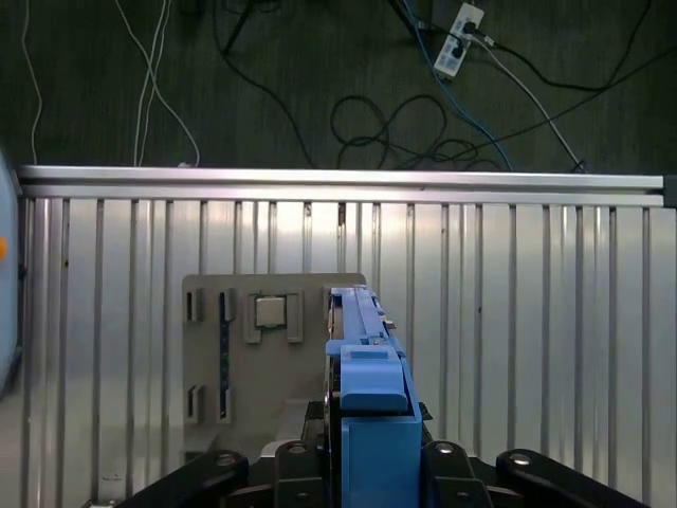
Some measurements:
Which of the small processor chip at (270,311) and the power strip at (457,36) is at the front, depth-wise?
Closer: the small processor chip
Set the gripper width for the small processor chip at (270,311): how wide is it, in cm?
It measures about 3.2 cm.
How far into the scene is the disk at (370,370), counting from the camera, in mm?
The camera is 119 mm from the disk at (370,370).
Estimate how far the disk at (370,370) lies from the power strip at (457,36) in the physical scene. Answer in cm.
It comes to 145.0 cm.
